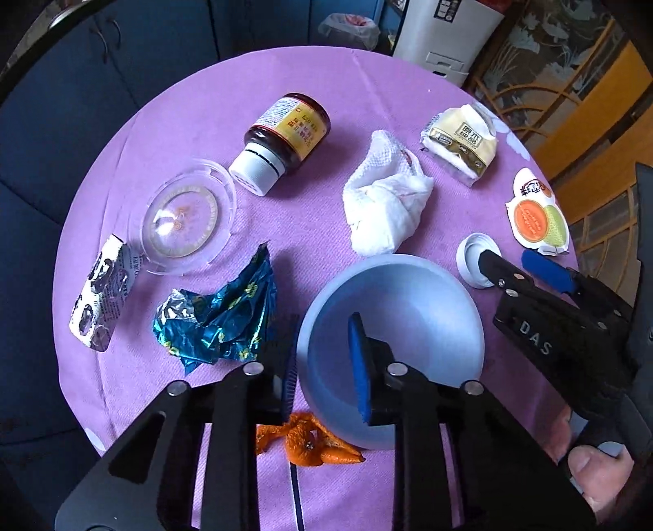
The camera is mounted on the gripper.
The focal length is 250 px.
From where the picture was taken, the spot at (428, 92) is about 218 millimetres away.
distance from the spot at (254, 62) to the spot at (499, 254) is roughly 314 millimetres
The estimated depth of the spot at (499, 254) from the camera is 159 millimetres.
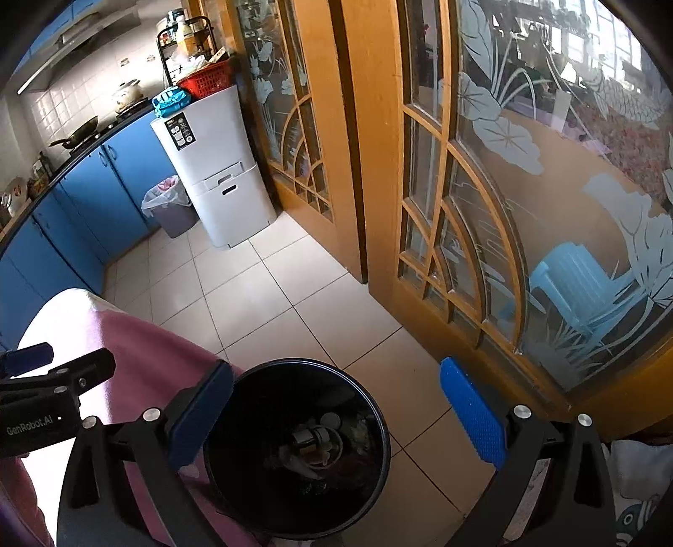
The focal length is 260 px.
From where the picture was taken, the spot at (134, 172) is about 1081 millimetres away.
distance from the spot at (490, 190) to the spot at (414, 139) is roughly 160 millimetres
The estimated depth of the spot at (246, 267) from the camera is 1072 millimetres.
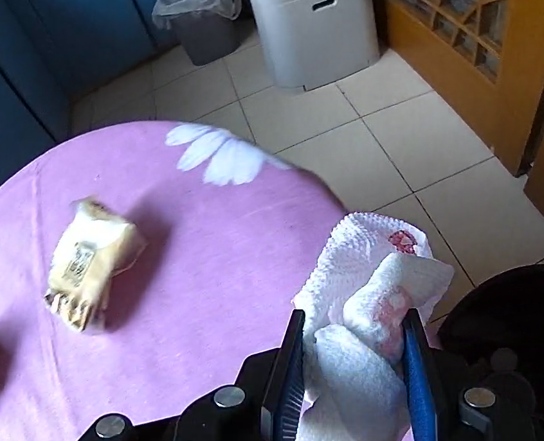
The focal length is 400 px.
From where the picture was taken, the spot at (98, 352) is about 222 millimetres away.
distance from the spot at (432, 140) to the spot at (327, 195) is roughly 848 millimetres
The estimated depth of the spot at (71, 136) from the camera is 1476 millimetres.
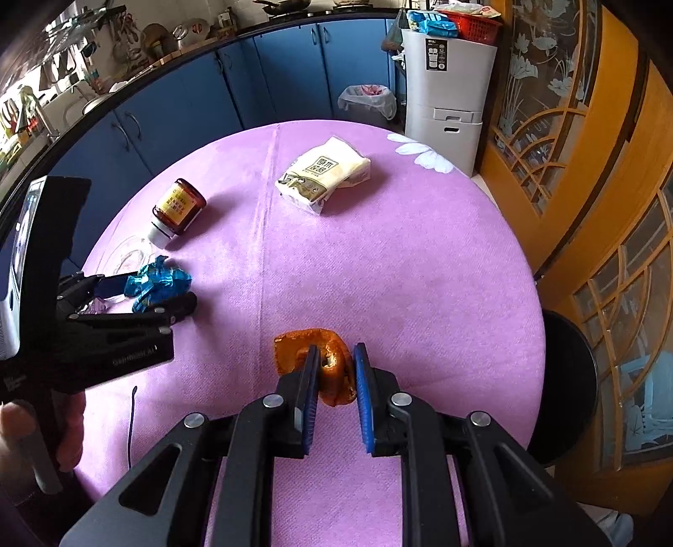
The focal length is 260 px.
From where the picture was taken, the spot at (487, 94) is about 757 millimetres away.
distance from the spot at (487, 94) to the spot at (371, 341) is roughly 1244 millimetres
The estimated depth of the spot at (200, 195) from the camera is 220 millimetres.
